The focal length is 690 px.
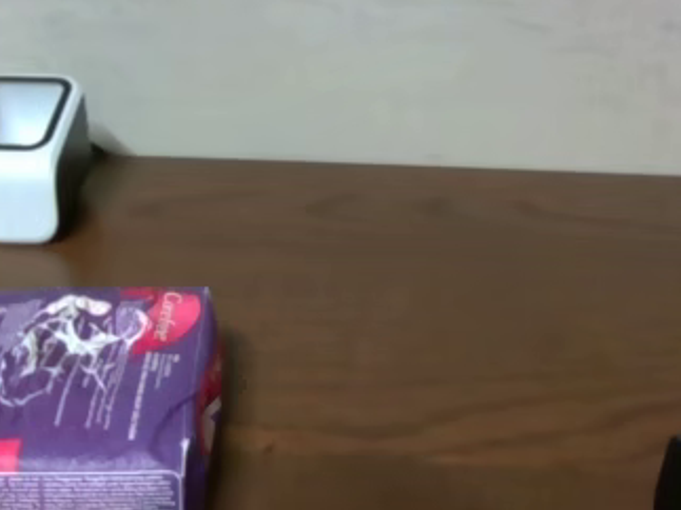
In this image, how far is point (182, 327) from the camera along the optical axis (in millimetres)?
301

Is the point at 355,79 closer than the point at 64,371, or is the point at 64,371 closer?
the point at 64,371

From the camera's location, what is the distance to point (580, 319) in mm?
425

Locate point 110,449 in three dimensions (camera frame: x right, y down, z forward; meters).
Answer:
(-0.083, 0.070, 0.241)

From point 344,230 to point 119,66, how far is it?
24.1cm

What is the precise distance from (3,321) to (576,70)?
0.474 m

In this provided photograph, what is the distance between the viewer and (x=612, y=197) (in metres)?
0.578

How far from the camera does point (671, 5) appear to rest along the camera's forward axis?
54.6cm

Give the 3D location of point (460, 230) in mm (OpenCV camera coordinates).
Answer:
(88, -18, 515)

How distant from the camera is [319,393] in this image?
35.6 centimetres

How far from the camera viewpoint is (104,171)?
1.889 ft

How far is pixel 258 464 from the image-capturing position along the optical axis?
0.311m

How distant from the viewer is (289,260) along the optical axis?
0.467 meters

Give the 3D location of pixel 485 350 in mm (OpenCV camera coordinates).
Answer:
(82, 54, 393)

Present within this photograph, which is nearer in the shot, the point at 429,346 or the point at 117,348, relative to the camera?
the point at 117,348

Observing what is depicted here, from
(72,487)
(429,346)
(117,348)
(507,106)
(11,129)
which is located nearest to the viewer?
(72,487)

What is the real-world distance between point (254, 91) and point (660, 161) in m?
0.359

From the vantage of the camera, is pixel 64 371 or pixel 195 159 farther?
pixel 195 159

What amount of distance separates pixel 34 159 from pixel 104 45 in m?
0.159

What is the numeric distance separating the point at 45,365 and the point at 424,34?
1.323 ft

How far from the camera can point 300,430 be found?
331mm

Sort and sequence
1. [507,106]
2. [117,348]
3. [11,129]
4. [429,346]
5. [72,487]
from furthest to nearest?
[507,106] > [11,129] > [429,346] > [117,348] > [72,487]

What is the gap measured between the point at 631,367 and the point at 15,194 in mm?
394
